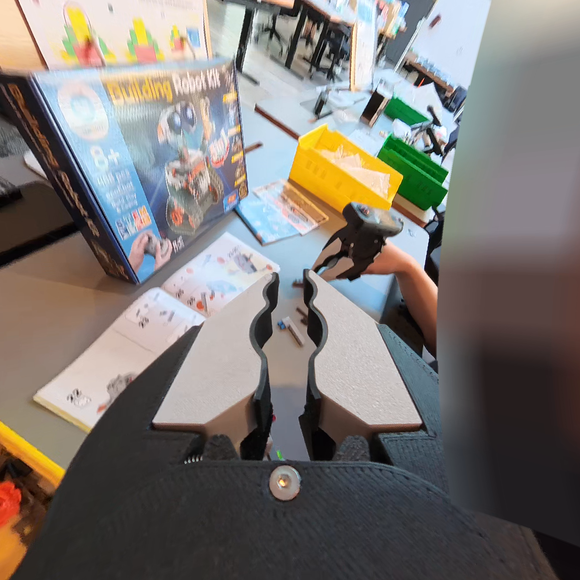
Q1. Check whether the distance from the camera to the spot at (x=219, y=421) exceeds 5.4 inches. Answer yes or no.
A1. no

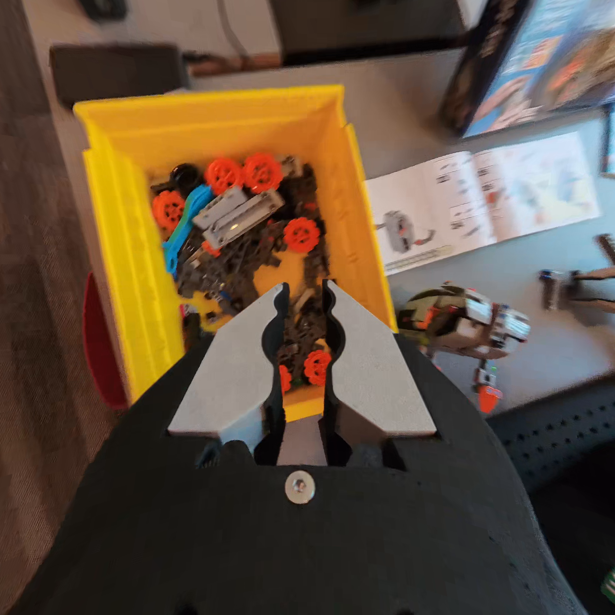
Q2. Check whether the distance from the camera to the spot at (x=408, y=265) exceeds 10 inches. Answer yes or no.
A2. yes

